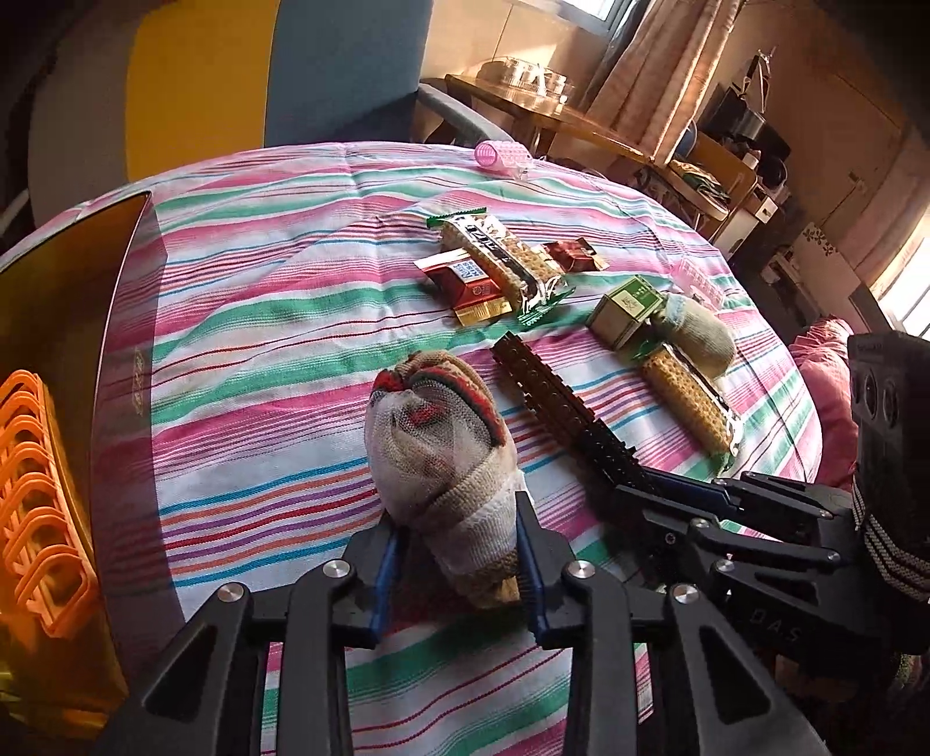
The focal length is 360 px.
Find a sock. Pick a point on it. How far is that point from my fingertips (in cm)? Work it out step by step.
Where the fingertips would meet: at (456, 499), depth: about 13.1 cm
Sock: at (448, 460), depth: about 9.6 cm
Ahead = object depth - fingertip depth = 9.6 - 13.1 = -3.5 cm
Right of the fingertips: about -0.2 cm
Down from the fingertips: about -2.0 cm
Distance = sqrt(ahead^2 + right^2 + down^2) = sqrt((-3.5)^2 + (-0.2)^2 + (-2.0)^2) = 4.0 cm
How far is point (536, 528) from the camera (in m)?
0.096
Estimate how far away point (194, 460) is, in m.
0.124
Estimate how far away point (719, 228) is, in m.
1.343
